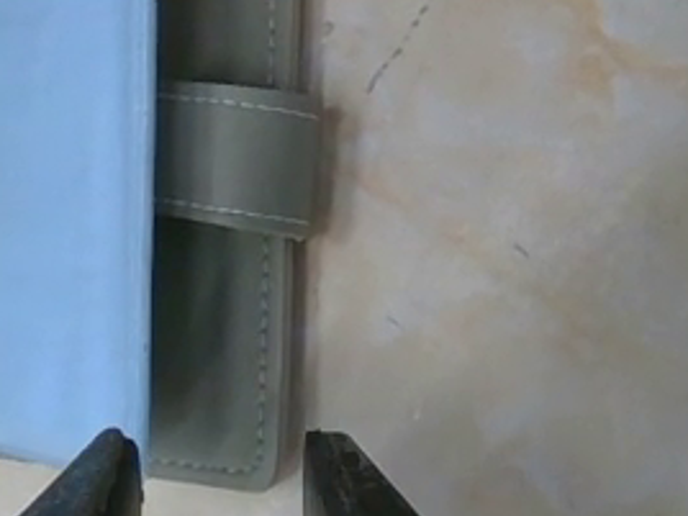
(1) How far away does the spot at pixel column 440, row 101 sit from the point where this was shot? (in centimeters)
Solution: 17.1 centimeters
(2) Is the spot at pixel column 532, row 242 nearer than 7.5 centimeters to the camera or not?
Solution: no
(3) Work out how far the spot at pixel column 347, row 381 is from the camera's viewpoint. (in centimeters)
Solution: 17.7 centimeters
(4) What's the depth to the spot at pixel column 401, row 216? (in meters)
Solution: 0.174 meters
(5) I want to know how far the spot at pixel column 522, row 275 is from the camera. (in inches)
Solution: 6.6 inches
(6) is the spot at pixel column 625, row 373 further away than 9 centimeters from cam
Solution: yes
